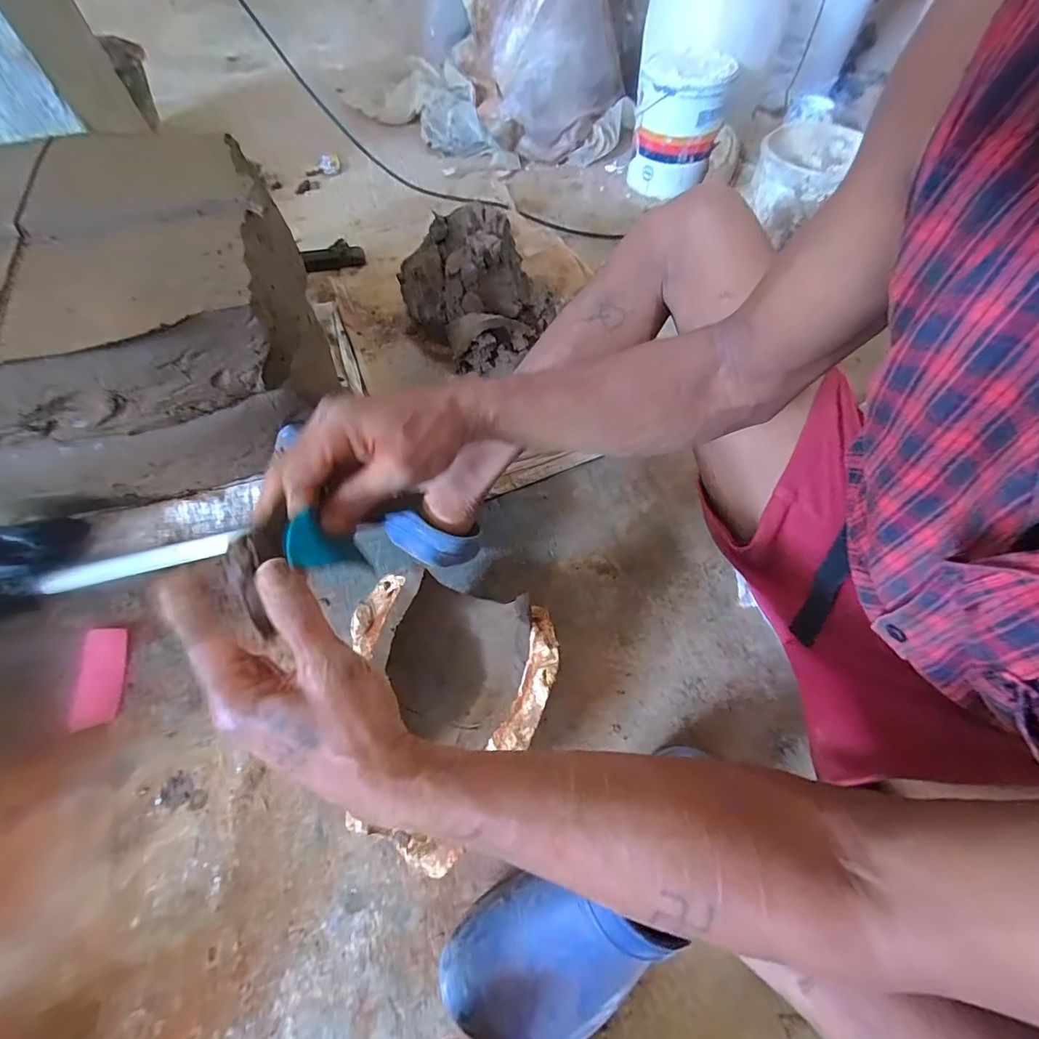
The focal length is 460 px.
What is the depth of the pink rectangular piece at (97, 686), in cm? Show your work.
Edges: (110, 627), (89, 728)
Actual size ~ 11.3 cm
Size in the image = sqrt((110 - 89)**2 + (728 - 627)**2) = 103 px
Depth = focal length * actual size / size in the image = 460 * 11.3 / 103 = 50.5 cm
